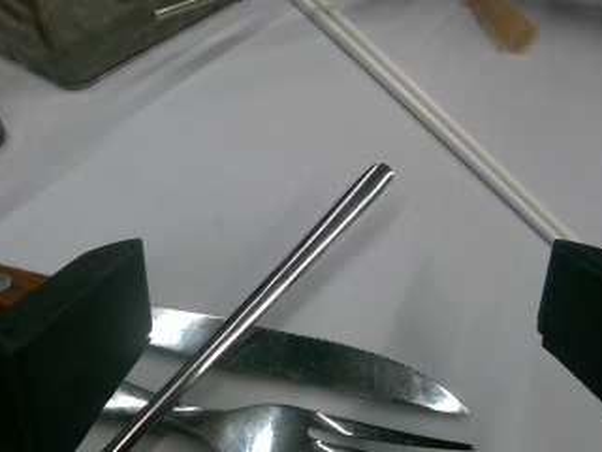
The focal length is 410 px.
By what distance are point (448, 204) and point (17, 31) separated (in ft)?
0.682

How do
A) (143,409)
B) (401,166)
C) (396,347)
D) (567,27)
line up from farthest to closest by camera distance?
(567,27), (401,166), (396,347), (143,409)

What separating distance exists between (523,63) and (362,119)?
0.142 m

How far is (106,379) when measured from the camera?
7.2 cm

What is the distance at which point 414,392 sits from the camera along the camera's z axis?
4.89 inches

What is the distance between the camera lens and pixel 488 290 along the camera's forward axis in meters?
0.153

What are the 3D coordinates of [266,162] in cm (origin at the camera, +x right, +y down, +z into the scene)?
(-1.5, -2.8, 18.2)

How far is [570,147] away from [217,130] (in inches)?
7.34

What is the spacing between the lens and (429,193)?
18.2cm

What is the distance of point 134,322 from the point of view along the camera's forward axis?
79 millimetres

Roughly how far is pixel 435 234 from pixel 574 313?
9.4cm

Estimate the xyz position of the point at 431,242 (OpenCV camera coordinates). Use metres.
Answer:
(0.053, 0.006, 0.165)

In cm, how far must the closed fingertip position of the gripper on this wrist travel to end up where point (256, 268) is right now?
4.4

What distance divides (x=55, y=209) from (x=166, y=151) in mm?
50

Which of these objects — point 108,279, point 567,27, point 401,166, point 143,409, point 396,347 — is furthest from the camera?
point 567,27

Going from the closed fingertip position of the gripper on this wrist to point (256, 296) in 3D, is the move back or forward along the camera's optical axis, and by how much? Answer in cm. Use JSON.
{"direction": "forward", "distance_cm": 2.5}

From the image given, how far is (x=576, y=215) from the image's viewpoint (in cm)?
18.4

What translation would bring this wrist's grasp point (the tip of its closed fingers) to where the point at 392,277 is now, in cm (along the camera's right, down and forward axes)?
(2.3, 1.2, 3.9)

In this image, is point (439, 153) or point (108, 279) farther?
point (439, 153)

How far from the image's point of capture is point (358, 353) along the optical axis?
130 mm

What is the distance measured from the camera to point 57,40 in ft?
0.584

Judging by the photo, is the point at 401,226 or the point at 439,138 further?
the point at 439,138

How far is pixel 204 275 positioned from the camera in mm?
143

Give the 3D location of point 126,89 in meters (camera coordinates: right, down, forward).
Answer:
(-0.086, -0.067, 0.202)

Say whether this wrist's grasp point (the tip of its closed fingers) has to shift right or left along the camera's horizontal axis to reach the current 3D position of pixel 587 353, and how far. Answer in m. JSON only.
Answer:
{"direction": "right", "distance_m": 0.041}

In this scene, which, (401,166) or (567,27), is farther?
(567,27)

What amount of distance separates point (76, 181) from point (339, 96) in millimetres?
134
